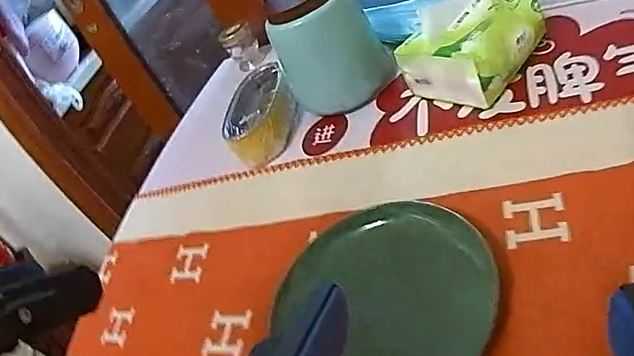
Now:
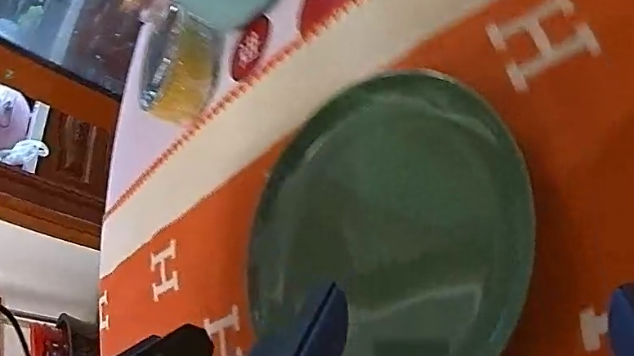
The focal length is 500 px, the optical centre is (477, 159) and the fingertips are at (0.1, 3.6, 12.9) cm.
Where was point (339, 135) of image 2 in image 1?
[379, 228]
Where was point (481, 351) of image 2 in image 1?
out of view
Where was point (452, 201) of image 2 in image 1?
[442, 298]
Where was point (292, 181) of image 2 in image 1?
[332, 245]
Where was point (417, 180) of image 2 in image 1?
[423, 277]
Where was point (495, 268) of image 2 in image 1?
[455, 345]
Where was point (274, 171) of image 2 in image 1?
[321, 235]
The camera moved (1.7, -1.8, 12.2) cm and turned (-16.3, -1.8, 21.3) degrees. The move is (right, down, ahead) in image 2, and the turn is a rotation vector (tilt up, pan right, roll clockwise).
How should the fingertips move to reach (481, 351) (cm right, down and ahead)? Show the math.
Same point in image 1: out of view, so can't triangulate
Estimated depth ≈ 18.4 cm
Right of the camera ≈ 0.2 cm
Down from the camera ≈ 7.5 cm
From the fingertips = (right, down, depth) - fingertips = (0.2, 7.5, 18.4) - (0.1, 3.6, 12.9) = (0.1, 3.9, 5.5) cm
Is that point where the fingertips would close? no
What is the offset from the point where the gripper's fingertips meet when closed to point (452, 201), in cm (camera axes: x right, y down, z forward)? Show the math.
Same point in image 1: (442, 298)
Lens distortion: too large to triangulate
Estimated depth ≈ 22.2 cm
Right of the camera = (x - centre x) × depth / focal length = (452 - 477) × 22.2 / 500 = -1.1 cm
Down from the camera = (y - centre y) × depth / focal length = (201 - 159) × 22.2 / 500 = 1.9 cm
From the fingertips = (right, down, depth) - fingertips = (-1.1, 1.9, 22.2) - (0.1, 3.6, 12.9) = (-1.2, -1.7, 9.3) cm
Is that point where the fingertips would close? no
